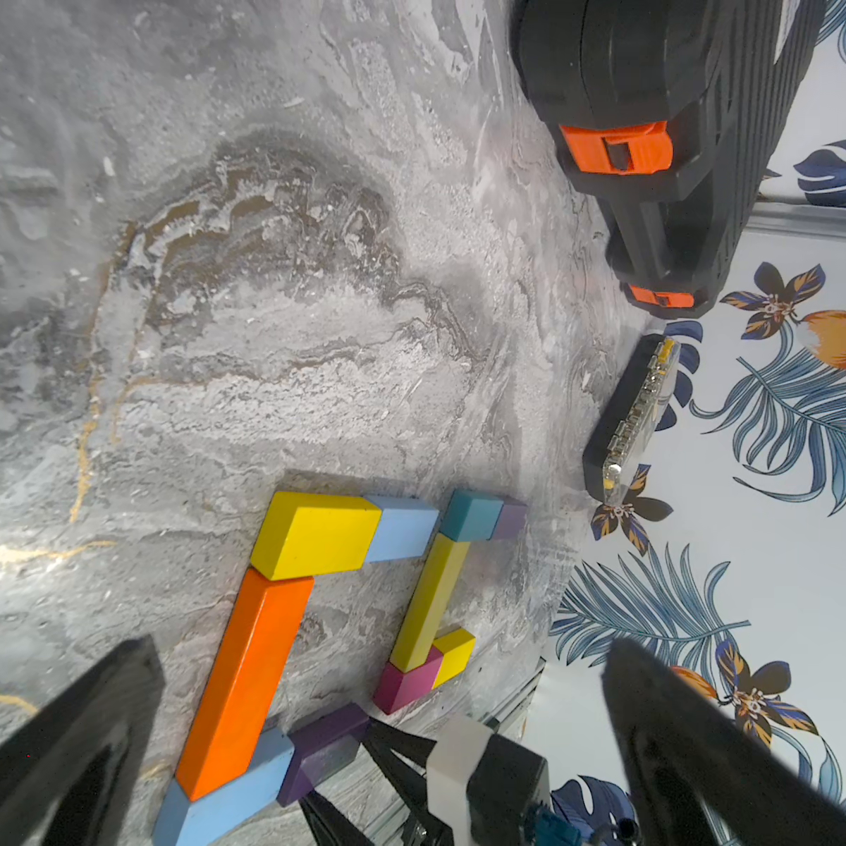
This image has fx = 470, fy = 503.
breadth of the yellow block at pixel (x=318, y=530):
3 cm.
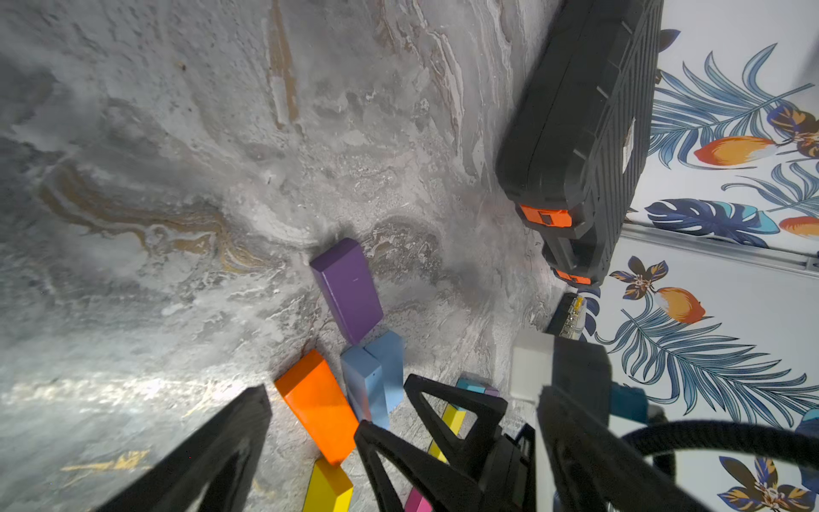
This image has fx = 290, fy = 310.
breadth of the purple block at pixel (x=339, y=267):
3 cm.
